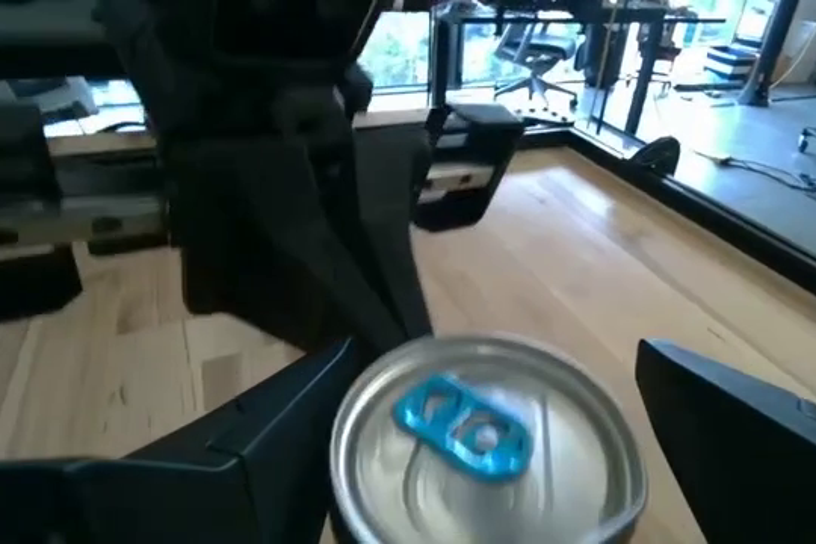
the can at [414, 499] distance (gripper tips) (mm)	40
